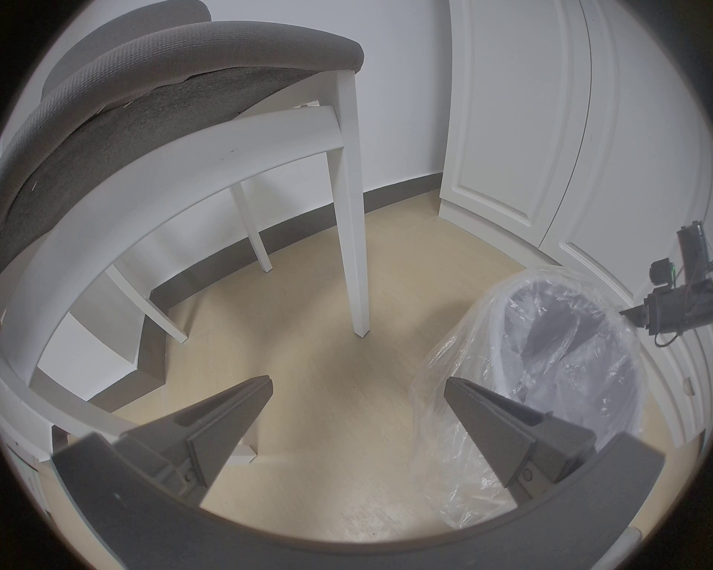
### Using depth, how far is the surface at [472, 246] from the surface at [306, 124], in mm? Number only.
655

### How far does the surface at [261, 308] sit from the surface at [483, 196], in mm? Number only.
759

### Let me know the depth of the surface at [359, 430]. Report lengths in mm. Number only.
285

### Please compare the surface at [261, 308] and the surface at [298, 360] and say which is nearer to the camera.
surface at [298, 360]

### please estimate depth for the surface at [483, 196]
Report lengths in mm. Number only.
526

